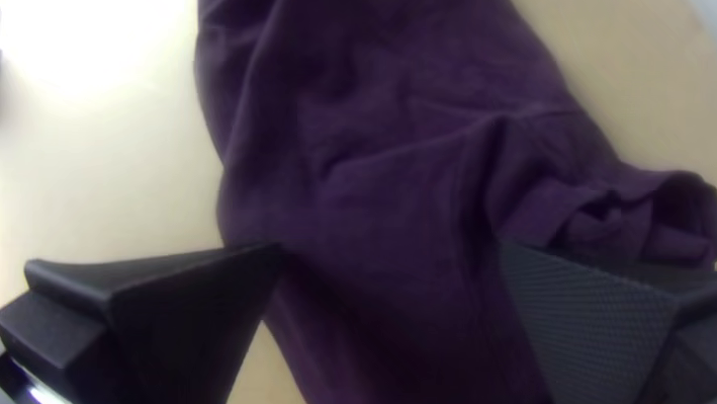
Of the two, point 207,311 and the wrinkled shirt at 364,135, which one is farther back?
A. the wrinkled shirt at 364,135
B. point 207,311

A

What's the depth to point 399,385?
A. 4.6 inches
B. 8.3 inches

A

Estimate depth: point 306,400.
A. 5.5 inches
B. 3.1 inches

A

Please report the distance between the lens and point 608,391.
A. 1.9 inches
B. 0.5 inches
C. 1.0 inches

A

Let me know the depth of point 625,138.
A. 0.7 inches
B. 1.4 inches
C. 6.0 inches
D. 2.9 inches

C

